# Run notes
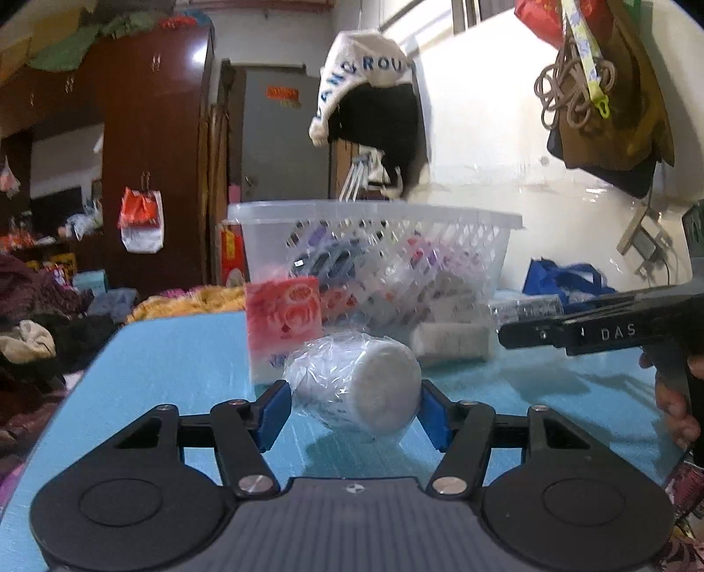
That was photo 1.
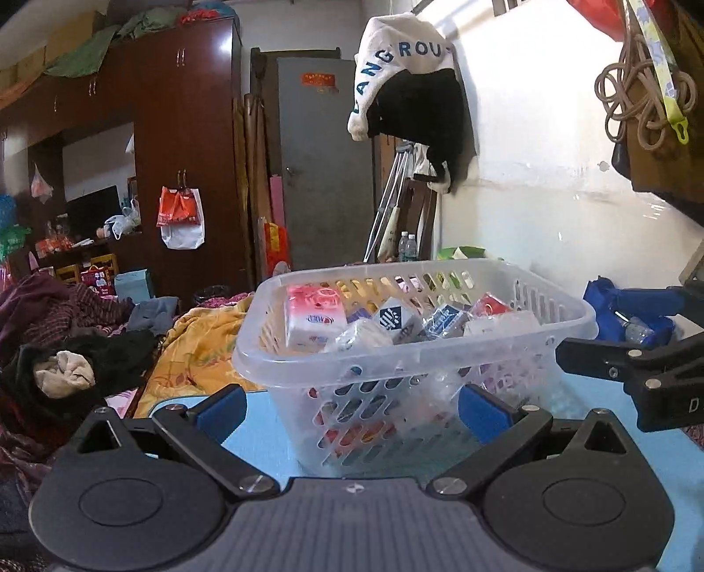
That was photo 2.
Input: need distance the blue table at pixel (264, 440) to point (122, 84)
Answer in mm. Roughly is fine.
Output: 2738 mm
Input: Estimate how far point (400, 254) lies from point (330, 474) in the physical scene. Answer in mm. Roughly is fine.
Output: 1578 mm
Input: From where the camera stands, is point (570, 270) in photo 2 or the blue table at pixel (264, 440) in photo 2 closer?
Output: the blue table at pixel (264, 440) in photo 2
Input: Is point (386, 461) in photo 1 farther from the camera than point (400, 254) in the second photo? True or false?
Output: false
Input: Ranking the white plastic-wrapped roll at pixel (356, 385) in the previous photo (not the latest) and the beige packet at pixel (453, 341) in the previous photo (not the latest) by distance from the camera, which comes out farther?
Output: the beige packet
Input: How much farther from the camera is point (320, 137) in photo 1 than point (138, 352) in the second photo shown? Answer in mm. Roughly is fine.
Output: 289 mm
